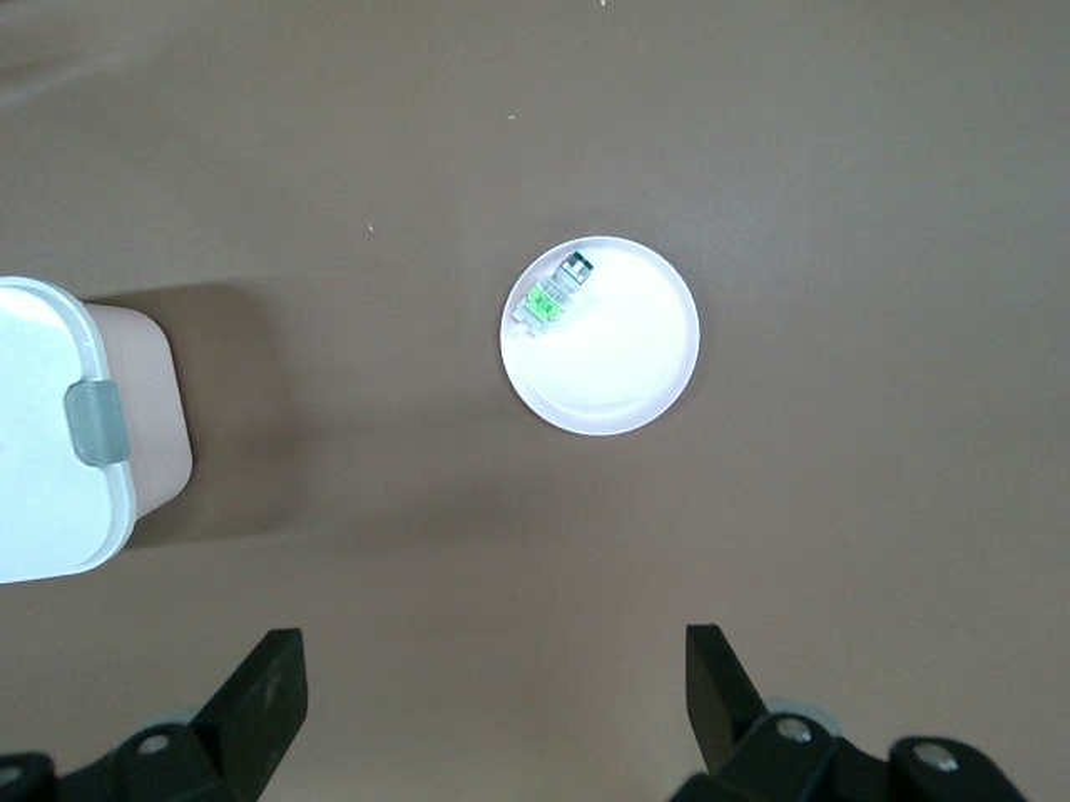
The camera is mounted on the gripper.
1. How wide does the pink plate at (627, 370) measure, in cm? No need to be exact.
18 centimeters
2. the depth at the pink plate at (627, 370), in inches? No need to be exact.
24 inches
